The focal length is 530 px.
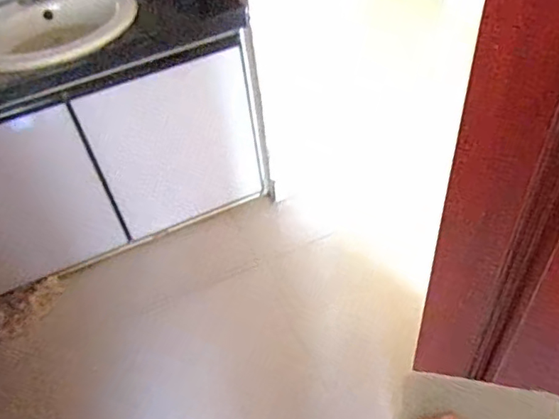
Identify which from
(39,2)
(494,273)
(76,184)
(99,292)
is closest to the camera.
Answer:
(494,273)

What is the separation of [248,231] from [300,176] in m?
0.30

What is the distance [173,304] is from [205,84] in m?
0.85

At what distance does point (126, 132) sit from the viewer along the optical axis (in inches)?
68.73

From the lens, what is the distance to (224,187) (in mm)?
1994

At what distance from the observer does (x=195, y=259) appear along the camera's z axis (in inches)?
81.49

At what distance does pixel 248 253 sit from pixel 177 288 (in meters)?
0.31

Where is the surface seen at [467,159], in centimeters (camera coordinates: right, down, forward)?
(23.1, -6.1, 65.3)

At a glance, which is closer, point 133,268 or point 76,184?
point 76,184

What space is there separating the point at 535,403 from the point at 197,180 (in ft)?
5.23

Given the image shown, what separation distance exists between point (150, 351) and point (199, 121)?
906mm

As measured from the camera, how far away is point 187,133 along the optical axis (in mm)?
1865

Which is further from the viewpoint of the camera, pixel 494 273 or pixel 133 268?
pixel 133 268

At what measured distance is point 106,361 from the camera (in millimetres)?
1994

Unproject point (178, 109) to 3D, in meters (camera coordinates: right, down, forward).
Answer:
(-0.339, -0.337, 1.793)

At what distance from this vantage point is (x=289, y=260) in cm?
212.5

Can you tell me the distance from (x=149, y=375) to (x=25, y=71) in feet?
3.96

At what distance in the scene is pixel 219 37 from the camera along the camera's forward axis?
1705 mm

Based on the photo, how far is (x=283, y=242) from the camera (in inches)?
83.58

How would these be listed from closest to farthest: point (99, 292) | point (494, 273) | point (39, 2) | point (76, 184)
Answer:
point (494, 273)
point (39, 2)
point (76, 184)
point (99, 292)

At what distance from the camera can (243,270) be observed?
2113mm

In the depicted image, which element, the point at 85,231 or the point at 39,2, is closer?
the point at 39,2

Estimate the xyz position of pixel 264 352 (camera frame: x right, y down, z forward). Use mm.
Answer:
(-60, 571, 2127)
